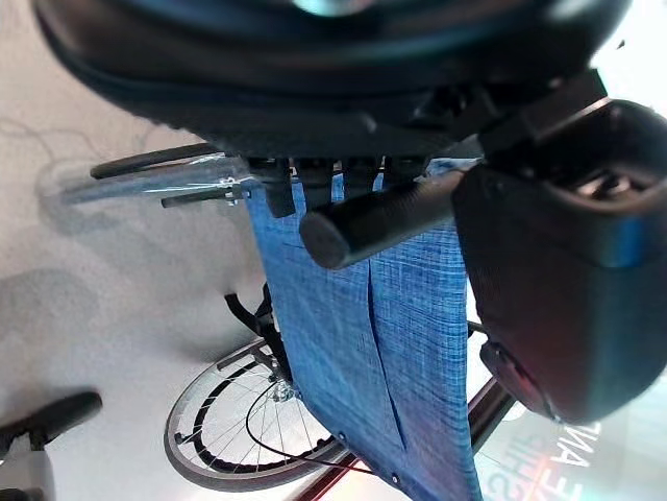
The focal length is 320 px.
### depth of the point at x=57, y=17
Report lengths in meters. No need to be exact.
It's roughly 0.04 meters from the lens.

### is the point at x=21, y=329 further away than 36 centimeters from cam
yes

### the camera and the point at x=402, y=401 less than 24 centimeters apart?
no

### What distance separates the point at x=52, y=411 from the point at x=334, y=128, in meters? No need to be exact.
Approximately 0.90 meters.

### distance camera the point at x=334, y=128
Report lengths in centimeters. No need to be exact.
The point at x=334, y=128 sits about 7 centimeters away.

